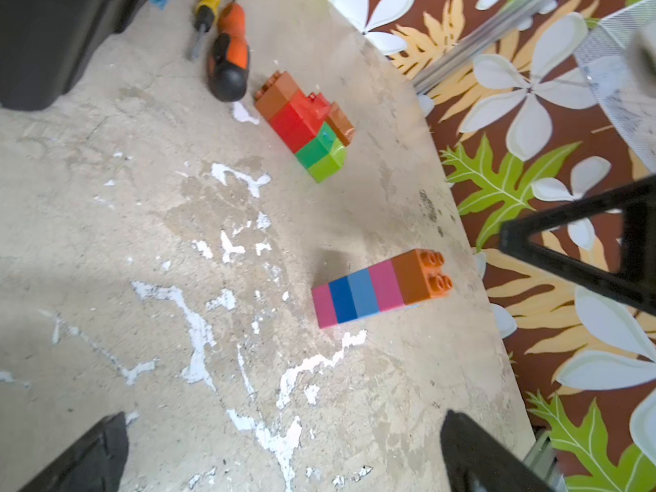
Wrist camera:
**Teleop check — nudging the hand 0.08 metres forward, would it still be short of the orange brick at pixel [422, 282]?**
Yep

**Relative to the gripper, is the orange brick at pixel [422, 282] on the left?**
Nope

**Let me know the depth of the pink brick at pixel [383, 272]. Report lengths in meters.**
0.235

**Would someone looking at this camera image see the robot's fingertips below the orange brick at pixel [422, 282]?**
Yep

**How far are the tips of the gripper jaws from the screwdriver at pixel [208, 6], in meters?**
0.316

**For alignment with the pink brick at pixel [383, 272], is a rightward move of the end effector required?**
Yep

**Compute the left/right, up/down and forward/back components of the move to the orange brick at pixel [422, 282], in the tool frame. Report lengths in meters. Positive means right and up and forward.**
[0.086, -0.029, 0.119]

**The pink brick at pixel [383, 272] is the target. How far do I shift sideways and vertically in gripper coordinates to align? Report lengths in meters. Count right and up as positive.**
[0.066, -0.034]

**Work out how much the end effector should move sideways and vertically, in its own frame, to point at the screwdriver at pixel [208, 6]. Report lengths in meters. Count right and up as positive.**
[-0.069, 0.130]

